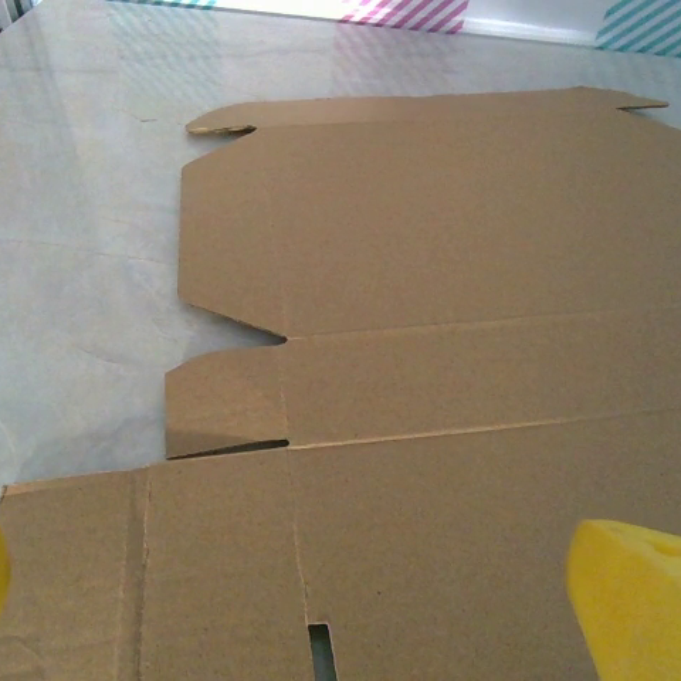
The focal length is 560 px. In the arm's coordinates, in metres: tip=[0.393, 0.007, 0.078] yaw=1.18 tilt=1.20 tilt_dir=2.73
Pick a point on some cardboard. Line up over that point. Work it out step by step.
Cardboard: at (497, 277)
Spot straight below the gripper: (276, 647)
Gap right in the picture ≈ 0.088 m
Gap up in the picture ≈ 0.133 m
Picture right, in the arm's axes = (cos(yaw), sin(yaw)) = (cos(1.18), sin(1.18)) = (0.381, 0.925)
Picture up, in the arm's axes = (-sin(yaw), cos(yaw)) = (-0.925, 0.381)
Move = gap right × picture right + gap up × picture up = 0.088 × (0.381, 0.925) + 0.133 × (-0.925, 0.381) = (-0.089, 0.132) m
Target = tip + move = (0.393, 0.007) + (-0.089, 0.132) = (0.304, 0.139) m
Distance to move = √((-0.089)² + 0.132²) = 0.159 m
Lined up to begin with (within 0.02 m)? 0.159 ≥ 0.02, so no
